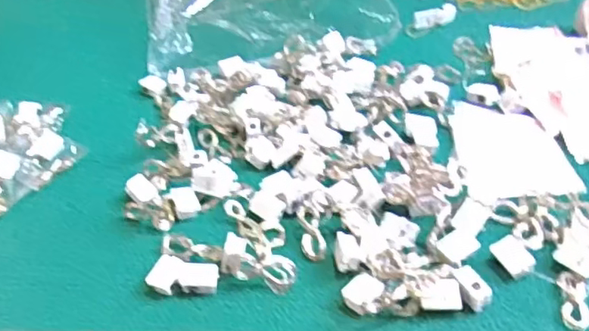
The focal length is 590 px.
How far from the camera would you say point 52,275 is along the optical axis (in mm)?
471

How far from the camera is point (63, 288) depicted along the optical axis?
0.463 meters

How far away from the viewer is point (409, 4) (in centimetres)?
81.9

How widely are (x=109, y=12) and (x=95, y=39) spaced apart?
0.075 m

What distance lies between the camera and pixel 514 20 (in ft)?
2.577

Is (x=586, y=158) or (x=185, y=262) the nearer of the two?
(x=185, y=262)

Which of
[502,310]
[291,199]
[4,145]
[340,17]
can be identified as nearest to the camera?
[502,310]

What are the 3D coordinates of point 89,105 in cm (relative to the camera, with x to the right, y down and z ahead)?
(-23.5, -6.9, 65.9)

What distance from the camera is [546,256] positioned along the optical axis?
46.7 centimetres

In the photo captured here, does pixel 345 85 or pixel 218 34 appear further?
pixel 218 34

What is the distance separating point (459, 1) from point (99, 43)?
488 millimetres

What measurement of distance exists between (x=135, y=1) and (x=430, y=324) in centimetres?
64.0

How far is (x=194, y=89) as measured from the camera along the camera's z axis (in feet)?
2.180

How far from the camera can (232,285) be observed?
45.6 cm

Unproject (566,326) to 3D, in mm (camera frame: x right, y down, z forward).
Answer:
(185, 110, 424)

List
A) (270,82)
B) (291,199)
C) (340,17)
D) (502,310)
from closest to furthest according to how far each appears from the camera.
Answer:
(502,310) → (291,199) → (270,82) → (340,17)

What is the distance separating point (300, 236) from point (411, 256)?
0.089 metres

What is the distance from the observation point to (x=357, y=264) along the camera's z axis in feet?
1.489

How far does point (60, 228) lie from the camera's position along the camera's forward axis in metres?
0.509

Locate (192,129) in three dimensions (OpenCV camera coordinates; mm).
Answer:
(-107, -38, 610)

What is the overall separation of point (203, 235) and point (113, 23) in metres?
0.441

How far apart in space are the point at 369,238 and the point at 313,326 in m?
0.082
